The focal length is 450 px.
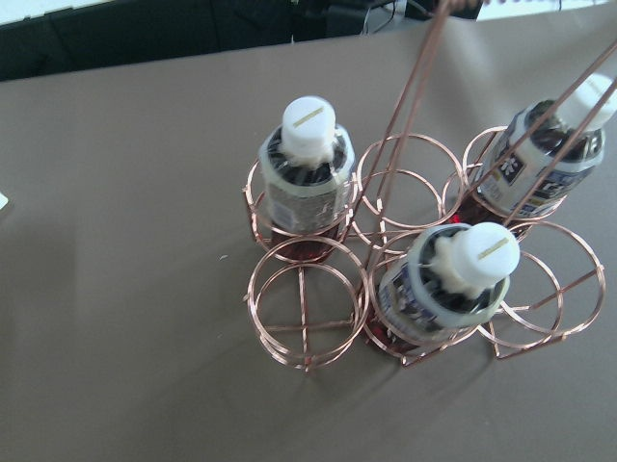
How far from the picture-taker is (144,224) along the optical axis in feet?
1.514

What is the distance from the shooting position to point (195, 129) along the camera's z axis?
512 mm

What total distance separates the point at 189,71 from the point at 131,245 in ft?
0.758

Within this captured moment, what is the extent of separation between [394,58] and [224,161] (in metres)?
0.256

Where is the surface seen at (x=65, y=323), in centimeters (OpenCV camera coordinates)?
(-22.7, 8.4, 41.7)

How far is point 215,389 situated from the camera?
1.307ft

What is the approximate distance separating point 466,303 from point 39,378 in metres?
0.369

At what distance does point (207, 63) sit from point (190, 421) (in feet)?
1.334

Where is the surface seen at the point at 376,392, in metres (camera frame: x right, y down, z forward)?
(0.061, 0.143, 0.403)

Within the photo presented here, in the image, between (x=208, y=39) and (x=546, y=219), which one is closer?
(x=546, y=219)

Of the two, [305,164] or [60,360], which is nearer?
[305,164]

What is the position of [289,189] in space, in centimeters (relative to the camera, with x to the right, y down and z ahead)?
(-1.2, -2.8, 28.6)

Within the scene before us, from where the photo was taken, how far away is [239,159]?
49.8 centimetres

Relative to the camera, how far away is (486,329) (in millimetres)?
429

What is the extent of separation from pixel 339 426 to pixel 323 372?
4.8 cm

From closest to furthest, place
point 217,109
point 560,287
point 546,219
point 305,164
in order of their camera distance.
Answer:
1. point 305,164
2. point 560,287
3. point 546,219
4. point 217,109

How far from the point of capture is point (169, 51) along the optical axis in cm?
60.0

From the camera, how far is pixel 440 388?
406 mm

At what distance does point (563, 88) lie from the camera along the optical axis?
556 millimetres

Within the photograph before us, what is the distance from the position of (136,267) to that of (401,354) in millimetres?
268

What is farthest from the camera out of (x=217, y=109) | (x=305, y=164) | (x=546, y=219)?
(x=217, y=109)

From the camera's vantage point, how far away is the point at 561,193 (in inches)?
12.94
